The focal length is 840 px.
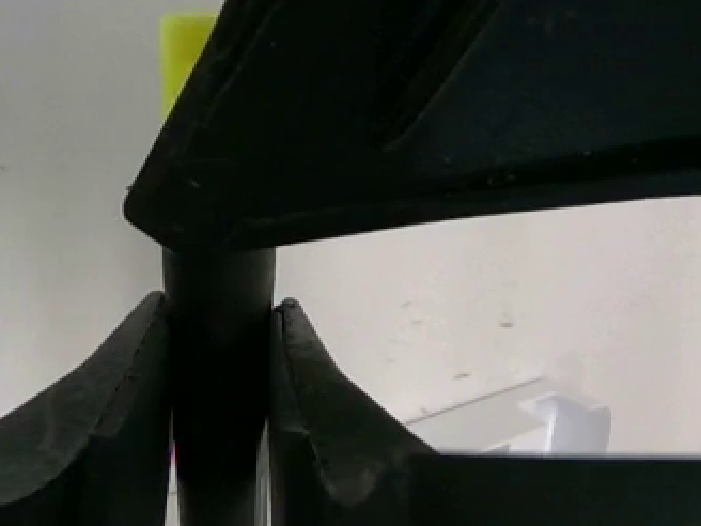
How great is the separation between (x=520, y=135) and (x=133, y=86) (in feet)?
0.708

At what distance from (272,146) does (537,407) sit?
0.414 m

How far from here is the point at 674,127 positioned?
9.3 centimetres

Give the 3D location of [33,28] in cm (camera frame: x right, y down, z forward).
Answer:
(-10.2, -7.6, 25.7)

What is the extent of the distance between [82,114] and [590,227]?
306 mm

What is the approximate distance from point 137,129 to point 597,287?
309mm

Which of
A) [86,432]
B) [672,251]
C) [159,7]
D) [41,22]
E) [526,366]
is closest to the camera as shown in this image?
[86,432]

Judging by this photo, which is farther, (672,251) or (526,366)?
(672,251)

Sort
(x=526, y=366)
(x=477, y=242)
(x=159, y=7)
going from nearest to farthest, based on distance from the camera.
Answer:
(x=159, y=7)
(x=477, y=242)
(x=526, y=366)

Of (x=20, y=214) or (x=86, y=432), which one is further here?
(x=20, y=214)

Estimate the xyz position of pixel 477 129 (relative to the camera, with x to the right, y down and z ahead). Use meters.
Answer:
(0.014, -0.015, 0.098)

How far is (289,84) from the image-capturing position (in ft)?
0.326

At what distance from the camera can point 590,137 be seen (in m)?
0.096

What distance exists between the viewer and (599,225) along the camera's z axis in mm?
487

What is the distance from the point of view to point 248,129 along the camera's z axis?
4.08 inches

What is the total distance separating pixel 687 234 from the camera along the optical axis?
54.9 centimetres

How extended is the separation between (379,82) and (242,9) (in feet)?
0.059

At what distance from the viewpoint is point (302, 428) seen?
88 millimetres

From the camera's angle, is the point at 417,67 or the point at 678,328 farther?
the point at 678,328

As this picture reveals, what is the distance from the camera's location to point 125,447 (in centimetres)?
8.1

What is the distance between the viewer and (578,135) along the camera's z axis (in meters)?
0.096

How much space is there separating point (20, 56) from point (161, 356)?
18.6 cm

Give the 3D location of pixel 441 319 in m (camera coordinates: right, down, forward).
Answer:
(0.043, 0.027, 0.425)
